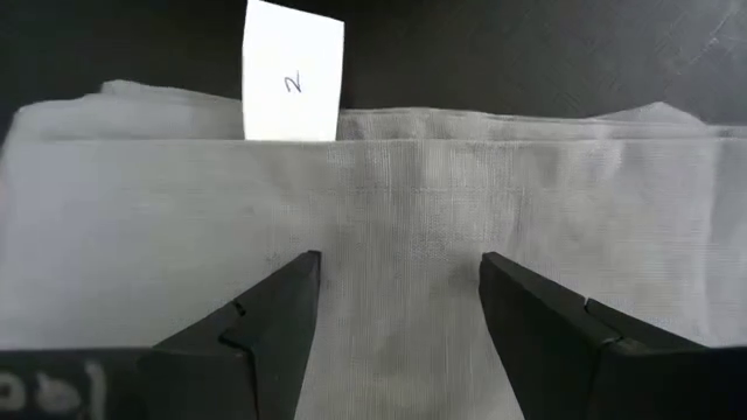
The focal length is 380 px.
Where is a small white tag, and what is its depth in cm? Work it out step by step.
Location: (294, 39)
Endpoints: (243, 69), (341, 74)
Span in the image = sqrt((341 - 243)**2 + (74 - 69)**2) = 98 px
Physical span ~ 2.6 cm
Distance from the camera = focal length * physical span / span in the image = 380 * 2.6 / 98 = 10.1 cm
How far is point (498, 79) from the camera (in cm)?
12.0
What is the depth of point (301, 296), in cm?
8.5
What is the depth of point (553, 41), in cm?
12.2
